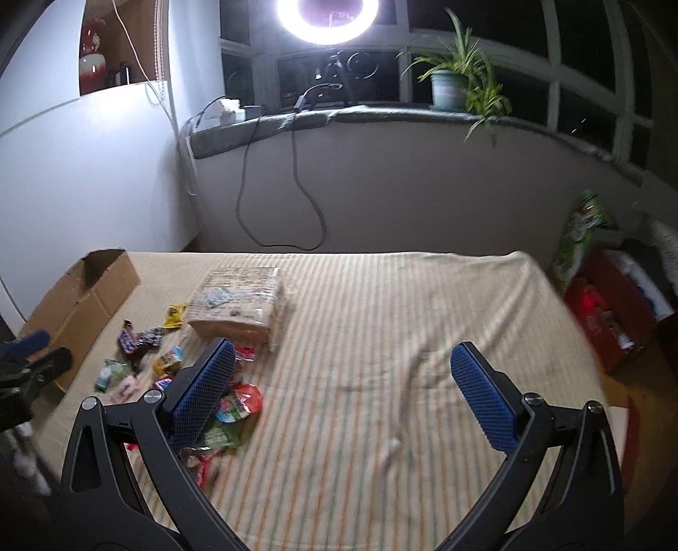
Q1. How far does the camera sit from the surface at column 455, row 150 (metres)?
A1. roughly 0.526 metres

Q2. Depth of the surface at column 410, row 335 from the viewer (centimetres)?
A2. roughly 25.3 centimetres

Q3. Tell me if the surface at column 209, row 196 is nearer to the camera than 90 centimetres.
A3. yep

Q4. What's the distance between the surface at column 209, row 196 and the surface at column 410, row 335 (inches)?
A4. roughly 26.9 inches

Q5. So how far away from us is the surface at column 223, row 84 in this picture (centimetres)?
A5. roughly 71.5 centimetres

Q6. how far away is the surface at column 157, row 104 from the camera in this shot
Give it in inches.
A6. roughly 18.6 inches

